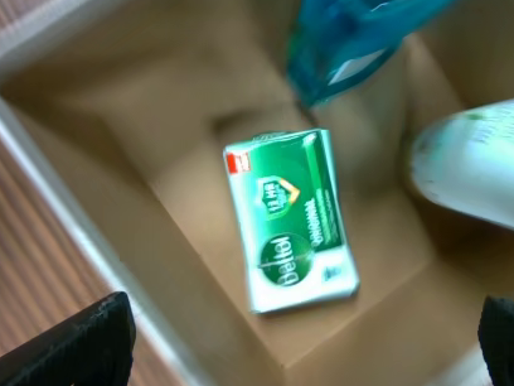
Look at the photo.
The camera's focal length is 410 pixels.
Operator: Estimate how far the green packet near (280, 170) sits to the left or right of the gripper tips.
Robot: left 0.8 inches
Operator: Tell me how much farther the gripper must advance to line up with the green packet.
Robot: ~4.6 inches
